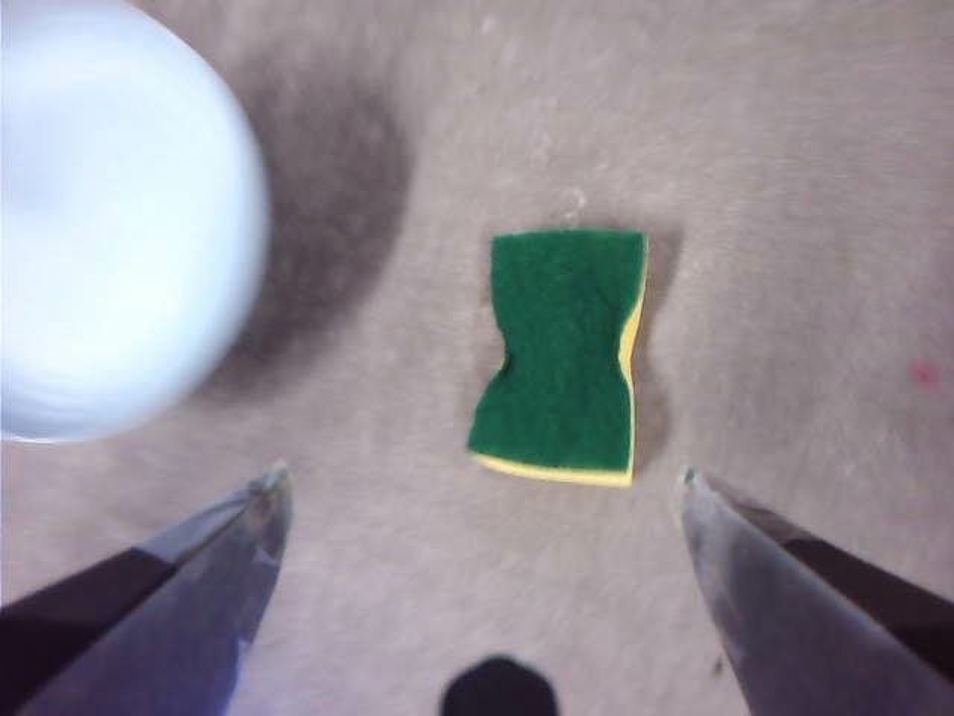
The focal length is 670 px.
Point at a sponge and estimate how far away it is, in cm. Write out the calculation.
Location: (555, 418)
Endpoints: (548, 478), (569, 230)
Size in pixels = √((569 − 548)² + (478 − 230)²) = 249 px
Actual size ≈ 10.2 cm
Distance from the camera = focal length × actual size / size in pixels = 670 × 10.2 / 249 = 27.4 cm
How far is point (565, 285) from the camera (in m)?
0.275
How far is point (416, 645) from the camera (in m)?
0.080
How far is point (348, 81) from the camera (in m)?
0.390
